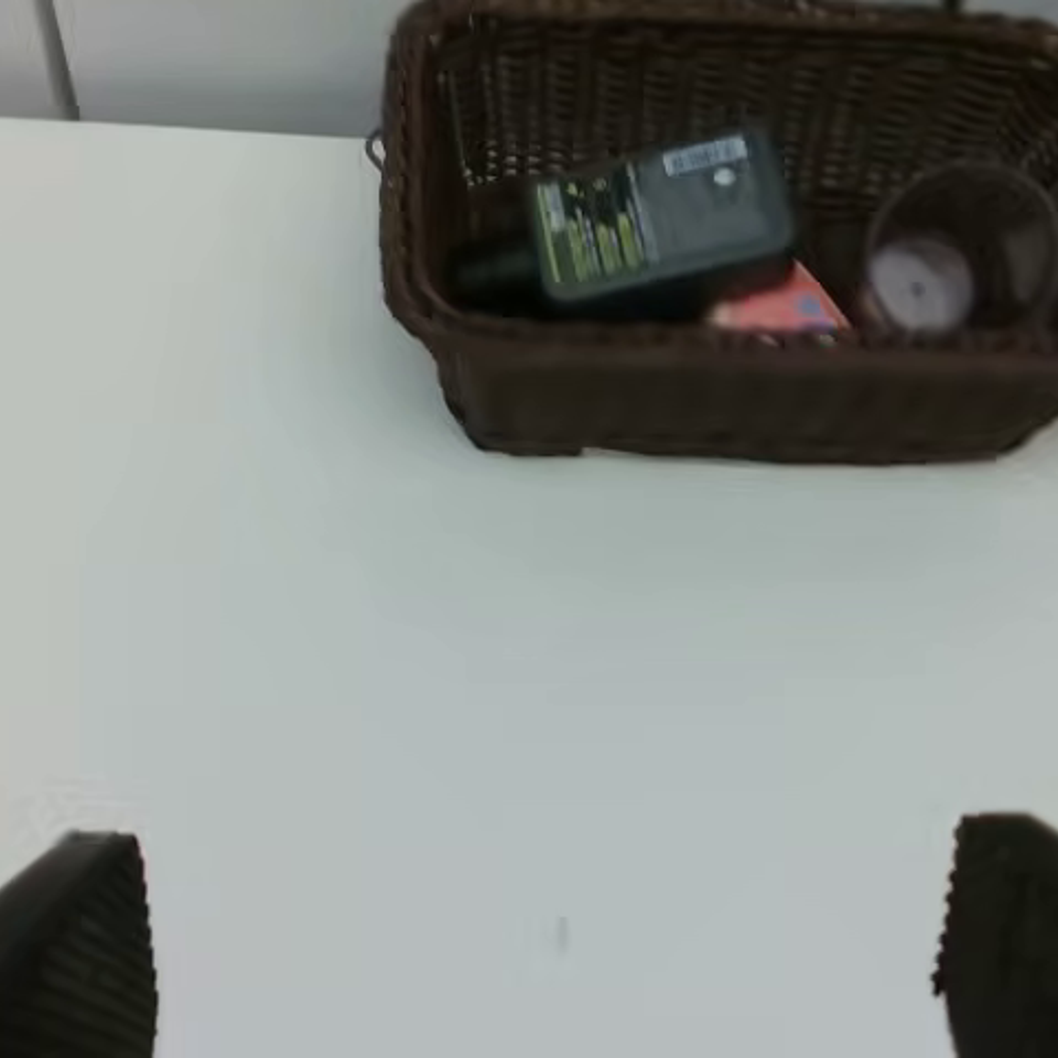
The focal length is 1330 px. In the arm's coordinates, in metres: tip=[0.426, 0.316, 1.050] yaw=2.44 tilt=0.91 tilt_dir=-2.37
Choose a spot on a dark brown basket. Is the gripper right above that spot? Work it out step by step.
Dark brown basket: at (721, 419)
Spot straight below the gripper: below the picture
Gap right in the picture ≈ 0.116 m
Gap up in the picture ≈ 0.253 m
Picture right, in the arm's axes = (cos(yaw), sin(yaw)) = (cos(2.44), sin(2.44)) = (-0.764, 0.645)
Picture up, in the arm's axes = (-sin(yaw), cos(yaw)) = (-0.645, -0.764)
Move = gap right × picture right + gap up × picture up = 0.116 × (-0.764, 0.645) + 0.253 × (-0.645, -0.764) = (-0.252, -0.118) m
Target = tip + move = (0.426, 0.316) + (-0.252, -0.118) = (0.174, 0.198) m
Length of the move = √((-0.252)² + (-0.118)²) = 0.278 m
Lined up (within 0.02 m)? 0.278 ≥ 0.02, so no
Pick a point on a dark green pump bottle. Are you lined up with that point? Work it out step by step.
Dark green pump bottle: at (660, 212)
Spot straight below the gripper: below the picture
Gap right in the picture ≈ 0.091 m
Gap up in the picture ≈ 0.332 m
Picture right, in the arm's axes = (cos(yaw), sin(yaw)) = (cos(2.44), sin(2.44)) = (-0.764, 0.645)
Picture up, in the arm's axes = (-sin(yaw), cos(yaw)) = (-0.645, -0.764)
Move = gap right × picture right + gap up × picture up = 0.091 × (-0.764, 0.645) + 0.332 × (-0.645, -0.764) = (-0.284, -0.195) m
Target = tip + move = (0.426, 0.316) + (-0.284, -0.195) = (0.142, 0.121) m
Length of the move = √((-0.284)² + (-0.195)²) = 0.345 m
Lined up (within 0.02 m)? 0.345 ≥ 0.02, so no
